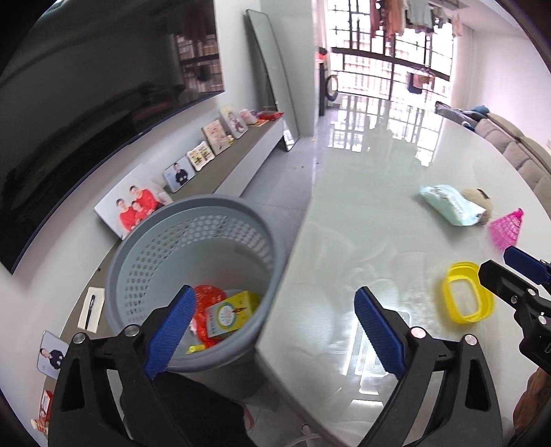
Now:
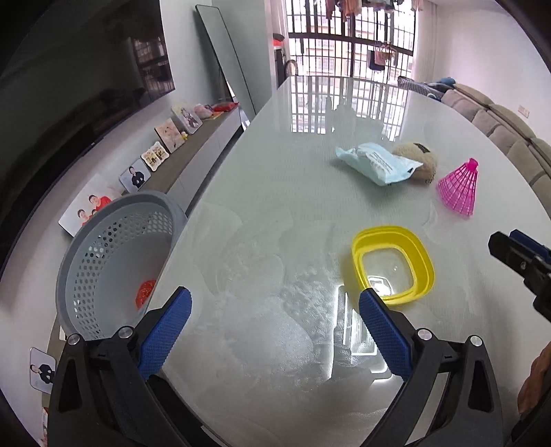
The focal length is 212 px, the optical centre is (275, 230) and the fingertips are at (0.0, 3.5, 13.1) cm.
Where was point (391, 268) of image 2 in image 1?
[464, 295]
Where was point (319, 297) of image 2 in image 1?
[423, 316]
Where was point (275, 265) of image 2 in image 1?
[390, 289]
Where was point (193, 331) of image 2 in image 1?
[325, 350]
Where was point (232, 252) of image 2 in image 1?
[352, 274]
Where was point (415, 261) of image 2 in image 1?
[480, 291]
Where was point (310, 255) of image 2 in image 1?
[413, 281]
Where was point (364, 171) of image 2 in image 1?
[442, 210]
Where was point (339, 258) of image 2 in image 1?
[433, 285]
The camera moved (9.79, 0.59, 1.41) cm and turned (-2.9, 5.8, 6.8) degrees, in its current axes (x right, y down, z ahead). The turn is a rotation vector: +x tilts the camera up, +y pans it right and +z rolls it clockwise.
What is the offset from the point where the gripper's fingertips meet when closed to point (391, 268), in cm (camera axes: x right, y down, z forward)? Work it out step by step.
Match in image 1: (464, 295)
Lens distortion: too large to triangulate
Depth by eye ~ 16.3 cm
Right of the camera ~ 10.1 cm
Down from the camera ~ 3.4 cm
Offset = (right, down, depth) - fingertips = (10.1, 3.4, 16.3) - (0.0, 3.5, 13.1) = (10.1, -0.1, 3.2) cm
If I closed now, would that point be between the fingertips? no
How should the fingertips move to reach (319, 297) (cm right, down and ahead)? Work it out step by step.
Match in image 1: (423, 316)
Lens distortion: too large to triangulate
Depth by eye ~ 15.5 cm
Right of the camera ~ 3.3 cm
Down from the camera ~ 5.2 cm
Offset = (right, down, depth) - fingertips = (3.3, 5.2, 15.5) - (0.0, 3.5, 13.1) = (3.3, 1.7, 2.4) cm
If I closed now, would that point be between the fingertips? no
